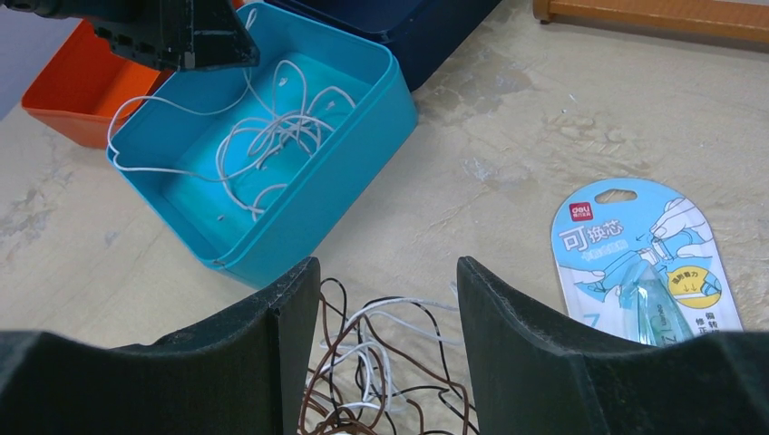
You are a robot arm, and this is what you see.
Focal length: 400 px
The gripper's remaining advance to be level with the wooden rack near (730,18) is 16.0 cm.
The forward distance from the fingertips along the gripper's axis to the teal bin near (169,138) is 19.5 cm.
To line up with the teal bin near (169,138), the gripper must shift left.
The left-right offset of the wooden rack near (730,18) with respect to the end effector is 20.4 cm to the right.
